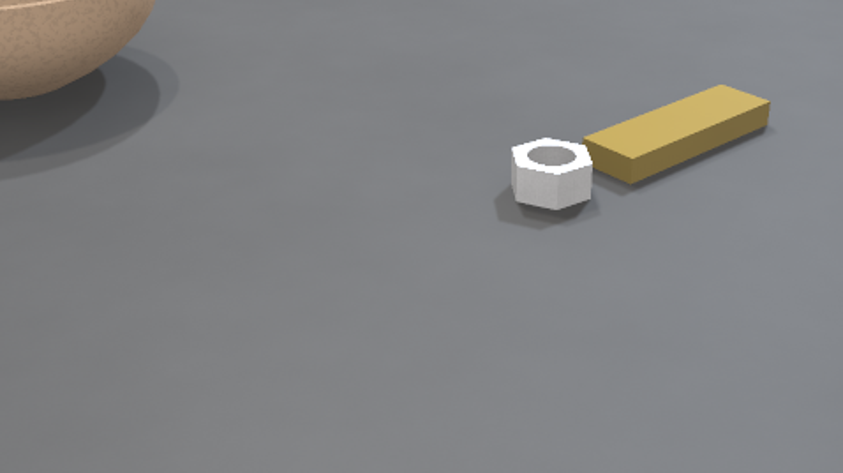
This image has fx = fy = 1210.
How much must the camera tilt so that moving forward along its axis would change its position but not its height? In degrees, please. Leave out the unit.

29

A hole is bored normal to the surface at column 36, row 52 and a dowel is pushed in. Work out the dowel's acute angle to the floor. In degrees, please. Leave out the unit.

25

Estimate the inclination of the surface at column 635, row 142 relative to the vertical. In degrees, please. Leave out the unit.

90

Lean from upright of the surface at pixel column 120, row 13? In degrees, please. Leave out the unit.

13

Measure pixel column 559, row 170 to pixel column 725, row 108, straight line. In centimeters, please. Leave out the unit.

9

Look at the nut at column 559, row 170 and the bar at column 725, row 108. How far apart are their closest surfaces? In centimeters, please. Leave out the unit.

1

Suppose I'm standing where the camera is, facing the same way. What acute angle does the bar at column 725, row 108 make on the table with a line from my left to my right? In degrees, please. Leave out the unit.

40

